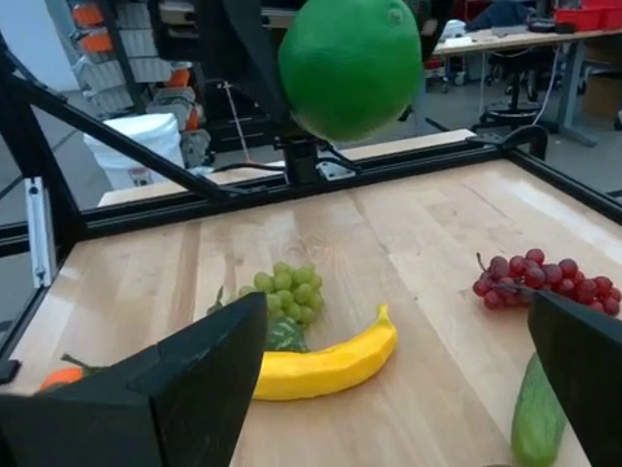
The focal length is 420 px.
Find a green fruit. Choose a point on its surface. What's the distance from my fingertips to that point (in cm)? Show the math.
Where the fingertips would meet: pixel (397, 306), depth ≈ 10.9 cm
Green fruit: pixel (350, 47), depth ≈ 17.3 cm
Forward = object depth − fingertip depth = 17.3 − 10.9 = 6.4 cm
Right of the fingertips ≈ -1.3 cm
Down from the fingertips ≈ -9.6 cm
Straight-line distance = √(forward² + right² + down²) = √(6.4² + (-1.3)² + (-9.6)²) = 11.6 cm
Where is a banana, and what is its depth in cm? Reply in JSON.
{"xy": [310, 375], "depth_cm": 34.0}
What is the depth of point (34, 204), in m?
0.548
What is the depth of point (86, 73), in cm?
216.7
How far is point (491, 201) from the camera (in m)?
0.620
